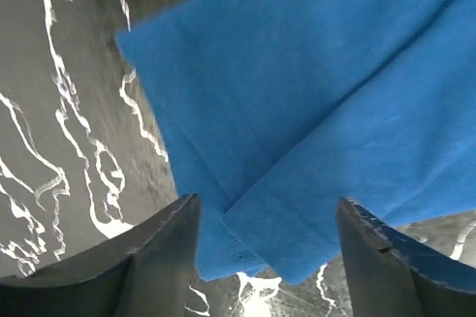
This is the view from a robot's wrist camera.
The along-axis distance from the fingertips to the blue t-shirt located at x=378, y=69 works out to 5 centimetres.
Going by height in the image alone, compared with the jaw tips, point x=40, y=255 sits lower.
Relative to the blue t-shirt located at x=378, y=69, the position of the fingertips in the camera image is lower.
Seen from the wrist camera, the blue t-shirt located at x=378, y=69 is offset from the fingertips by 5 centimetres right.
